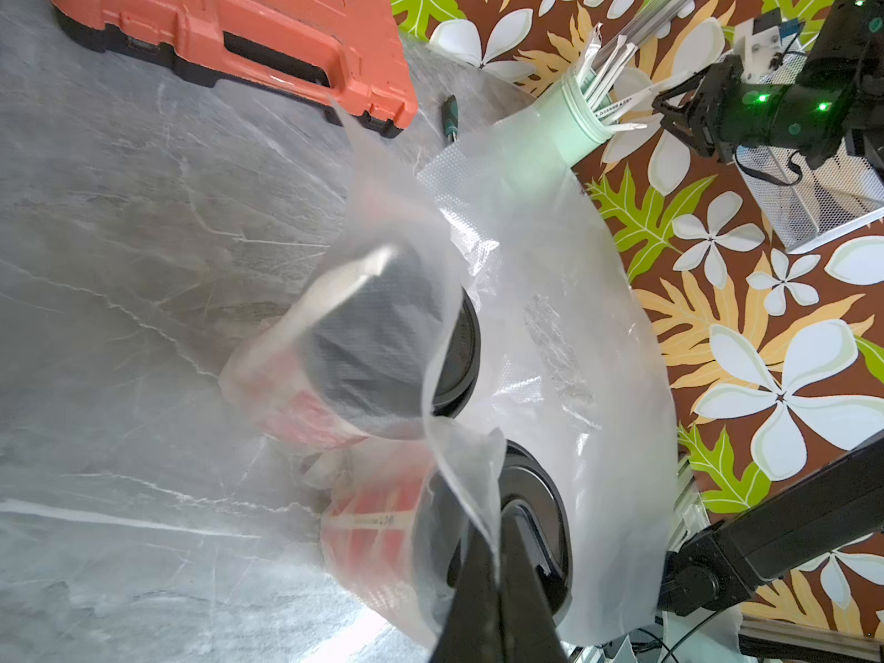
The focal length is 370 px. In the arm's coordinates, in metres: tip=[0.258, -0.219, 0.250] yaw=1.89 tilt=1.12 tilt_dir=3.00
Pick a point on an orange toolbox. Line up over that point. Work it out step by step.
Orange toolbox: pixel (321, 51)
Going straight down, the gripper lands at: (257, 534)
Offset right in the image ≈ -0.057 m, after correcting for the viewing angle (in raw pixels, the point is right of the landing spot)
Offset up in the image ≈ 0.378 m
Image right, in the arm's axes = (cos(yaw), sin(yaw)) = (cos(1.89), sin(1.89)) = (-0.314, 0.949)
Image up, in the arm's axes = (-sin(yaw), cos(yaw)) = (-0.949, -0.314)
Move = offset right · image right + offset up · image up = -0.057 · (-0.314, 0.949) + 0.378 · (-0.949, -0.314) = (-0.341, -0.173) m
New position = tip + move = (0.258, -0.219) + (-0.341, -0.173) = (-0.083, -0.392) m
Distance to move = √((-0.341)² + (-0.173)²) = 0.382 m
Already lined up (within 0.02 m)? 0.382 ≥ 0.02, so no
